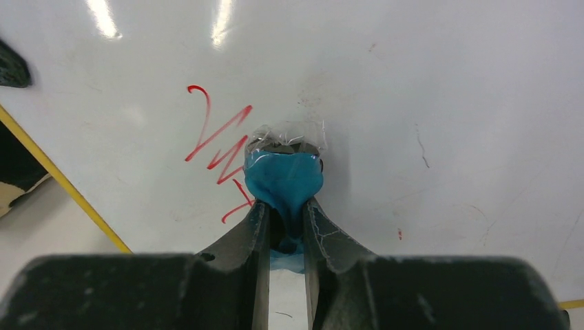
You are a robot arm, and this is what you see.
depth at the red zigzag scribble at (215,137):
15 cm.
pixel (220,249) vs the small blue eraser at (284,175) nearer:
Pixel (220,249).
nearer item, pixel (301,143) vs pixel (569,247):
Pixel (301,143).
